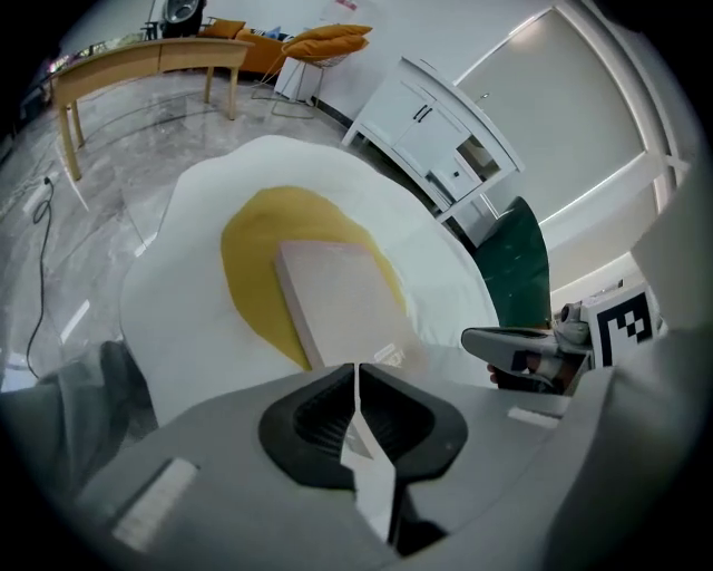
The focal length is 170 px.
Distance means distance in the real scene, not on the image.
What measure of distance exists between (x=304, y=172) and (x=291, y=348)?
1.242ft

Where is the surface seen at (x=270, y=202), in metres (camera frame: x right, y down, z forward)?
(-0.154, -0.150, 0.270)

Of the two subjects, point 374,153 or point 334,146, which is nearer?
point 334,146

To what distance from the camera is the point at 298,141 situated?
1.202 feet

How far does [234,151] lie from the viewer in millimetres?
279

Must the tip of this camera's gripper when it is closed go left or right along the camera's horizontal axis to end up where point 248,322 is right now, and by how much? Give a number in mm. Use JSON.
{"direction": "left", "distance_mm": 144}

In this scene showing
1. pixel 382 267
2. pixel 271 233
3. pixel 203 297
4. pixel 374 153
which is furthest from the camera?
pixel 374 153

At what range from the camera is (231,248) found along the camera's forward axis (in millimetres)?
213

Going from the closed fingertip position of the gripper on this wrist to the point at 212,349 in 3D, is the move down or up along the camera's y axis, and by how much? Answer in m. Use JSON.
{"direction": "down", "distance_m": 0.027}

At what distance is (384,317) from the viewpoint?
239mm

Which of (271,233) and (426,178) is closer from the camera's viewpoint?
(271,233)

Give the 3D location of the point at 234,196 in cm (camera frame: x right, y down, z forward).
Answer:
(-21.2, -15.5, 24.0)

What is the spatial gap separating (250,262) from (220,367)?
145mm

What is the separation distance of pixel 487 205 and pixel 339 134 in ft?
4.71

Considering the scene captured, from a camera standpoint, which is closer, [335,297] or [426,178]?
[335,297]

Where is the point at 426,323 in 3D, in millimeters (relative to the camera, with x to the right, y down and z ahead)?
(171, 95, 380)

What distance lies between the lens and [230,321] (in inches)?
7.31

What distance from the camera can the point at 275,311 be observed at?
205 millimetres

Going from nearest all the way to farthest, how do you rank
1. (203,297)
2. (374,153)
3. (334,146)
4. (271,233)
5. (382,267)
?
1. (203,297)
2. (271,233)
3. (382,267)
4. (334,146)
5. (374,153)

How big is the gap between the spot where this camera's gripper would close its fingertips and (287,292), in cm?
12.9

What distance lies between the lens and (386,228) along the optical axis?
45.9 cm

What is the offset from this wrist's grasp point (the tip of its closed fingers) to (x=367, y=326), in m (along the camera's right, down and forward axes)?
(0.008, 0.001, 0.103)

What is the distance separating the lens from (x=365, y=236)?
1.321ft

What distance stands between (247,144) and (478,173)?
1.26m

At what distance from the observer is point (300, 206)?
0.996 ft

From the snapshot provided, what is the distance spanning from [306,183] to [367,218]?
0.585 feet

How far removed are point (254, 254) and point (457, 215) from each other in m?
1.74
